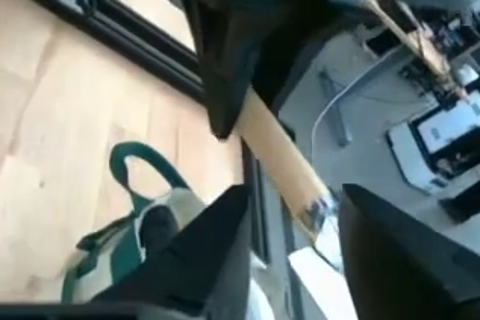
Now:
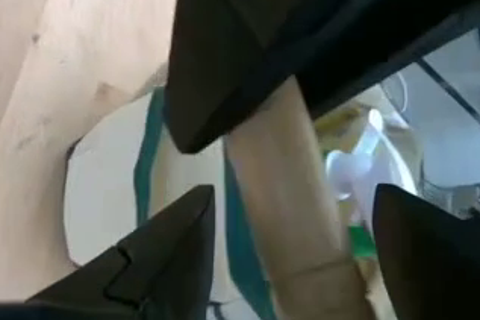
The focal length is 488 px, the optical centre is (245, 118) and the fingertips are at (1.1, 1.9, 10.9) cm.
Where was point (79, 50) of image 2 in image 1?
[11, 252]
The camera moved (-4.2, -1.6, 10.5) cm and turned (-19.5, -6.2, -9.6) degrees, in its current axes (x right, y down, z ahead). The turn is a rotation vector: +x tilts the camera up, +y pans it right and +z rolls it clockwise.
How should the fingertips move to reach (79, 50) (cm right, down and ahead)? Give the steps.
Same point in image 1: (11, 252)
Lens distortion: small
With the camera's turn undone = (11, 252) rotated by (19.5, 6.2, 9.6) degrees = (73, 47)
Disparity in x = 73 − 79 = -6 px, too small to triangulate
Estimated depth ≈ 30.7 cm
Right of the camera = (x − centre x) × depth / focal length = (79 − 245) × 30.7 / 488 = -10.4 cm
Down from the camera = (y − centre y) × depth / focal length = (50 − 118) × 30.7 / 488 = -4.3 cm
Offset = (right, down, depth) − fingertips = (-10.4, -4.3, 30.7) − (1.1, 1.9, 10.9) = (-11.5, -6.2, 19.8) cm
Would closing now pinch that exact spot? no
